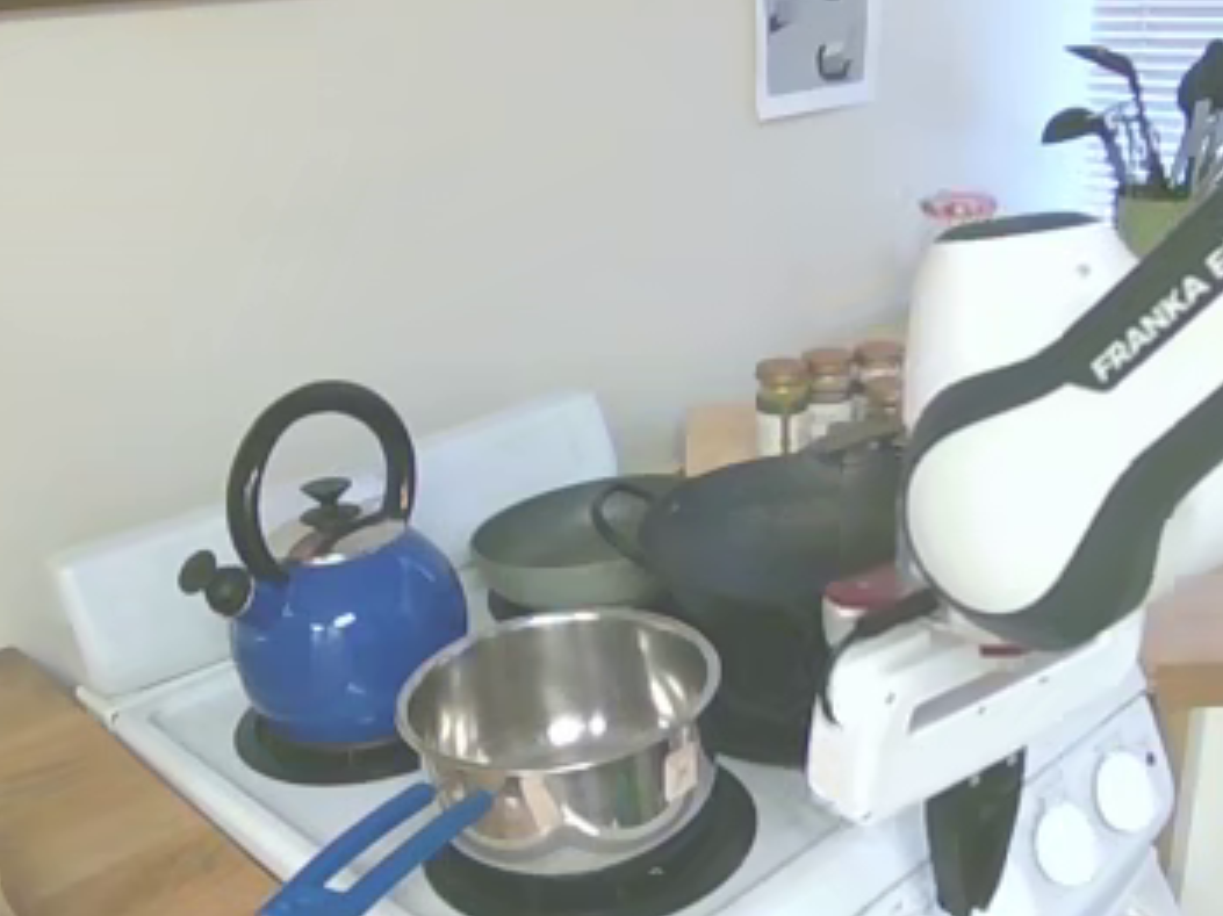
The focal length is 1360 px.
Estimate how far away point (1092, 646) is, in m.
0.66
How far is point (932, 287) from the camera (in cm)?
56.4
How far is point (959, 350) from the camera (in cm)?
55.6
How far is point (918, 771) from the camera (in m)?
0.61
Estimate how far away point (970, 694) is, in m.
0.62
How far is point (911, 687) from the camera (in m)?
0.59
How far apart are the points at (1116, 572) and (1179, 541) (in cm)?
3.2
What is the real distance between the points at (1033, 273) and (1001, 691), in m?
0.20
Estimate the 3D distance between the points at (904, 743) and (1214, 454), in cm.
22.8
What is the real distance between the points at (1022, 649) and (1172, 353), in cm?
23.2
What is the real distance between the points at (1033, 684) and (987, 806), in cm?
6.7
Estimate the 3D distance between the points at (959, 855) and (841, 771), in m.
0.12
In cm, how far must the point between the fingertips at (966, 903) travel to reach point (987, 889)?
1.8
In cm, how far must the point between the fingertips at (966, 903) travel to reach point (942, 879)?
2.0
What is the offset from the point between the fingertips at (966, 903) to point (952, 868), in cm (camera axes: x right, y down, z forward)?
-1.1, -2.2, -1.7
